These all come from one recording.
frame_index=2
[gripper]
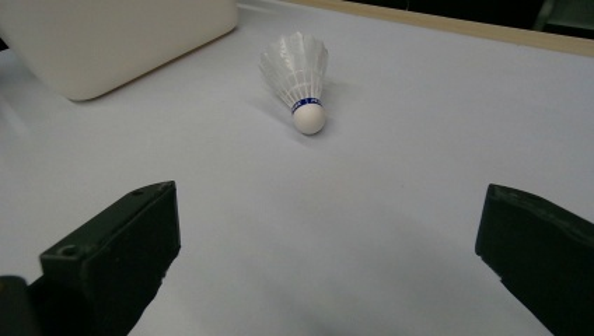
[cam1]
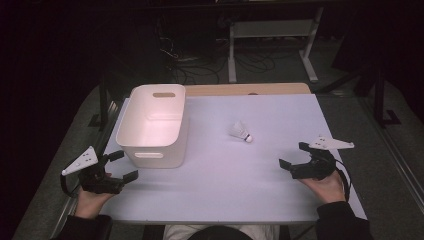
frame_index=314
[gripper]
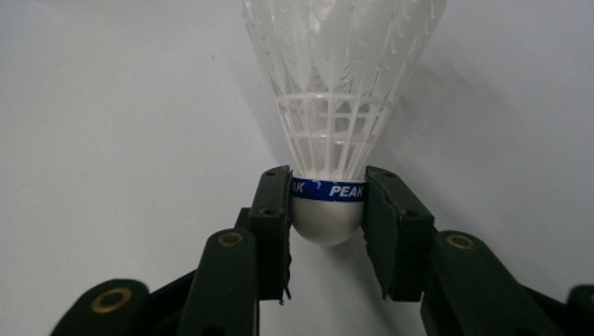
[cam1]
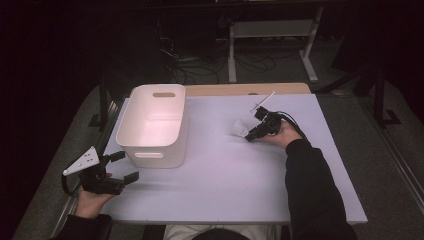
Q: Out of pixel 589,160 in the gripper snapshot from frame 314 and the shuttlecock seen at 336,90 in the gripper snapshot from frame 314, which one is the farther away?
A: Pixel 589,160 in the gripper snapshot from frame 314 is farther.
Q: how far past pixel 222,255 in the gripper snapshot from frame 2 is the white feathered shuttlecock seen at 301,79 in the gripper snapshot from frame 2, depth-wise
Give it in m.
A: Close to 0.066m.
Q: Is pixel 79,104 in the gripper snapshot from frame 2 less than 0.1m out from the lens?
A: no
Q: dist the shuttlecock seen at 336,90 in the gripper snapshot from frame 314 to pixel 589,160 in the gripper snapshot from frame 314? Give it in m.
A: Close to 0.099m.
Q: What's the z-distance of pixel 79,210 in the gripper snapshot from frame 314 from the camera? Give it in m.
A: It's roughly 0.149m from the lens.
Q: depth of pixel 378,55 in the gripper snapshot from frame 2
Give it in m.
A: Pixel 378,55 in the gripper snapshot from frame 2 sits about 0.331m away.
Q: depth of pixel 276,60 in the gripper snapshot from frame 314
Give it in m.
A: Around 0.072m.
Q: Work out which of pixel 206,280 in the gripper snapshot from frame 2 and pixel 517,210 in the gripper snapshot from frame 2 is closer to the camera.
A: Looks like pixel 517,210 in the gripper snapshot from frame 2.
